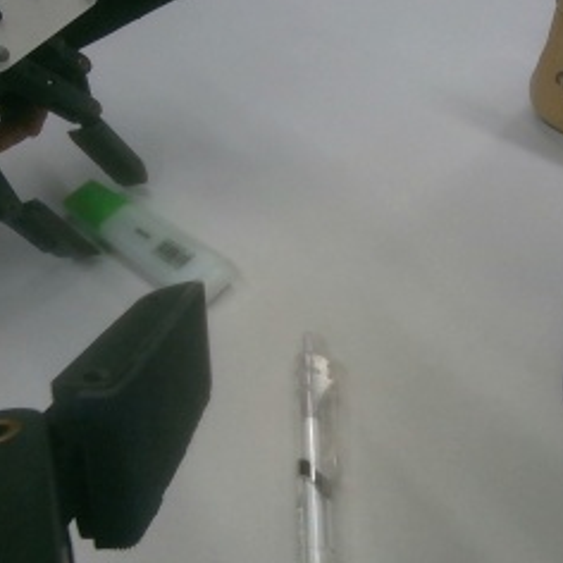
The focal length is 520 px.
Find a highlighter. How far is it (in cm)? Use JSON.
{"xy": [149, 244], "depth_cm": 27.0}
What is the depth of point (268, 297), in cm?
23.9
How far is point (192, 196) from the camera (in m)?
0.293
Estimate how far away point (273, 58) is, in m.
0.373
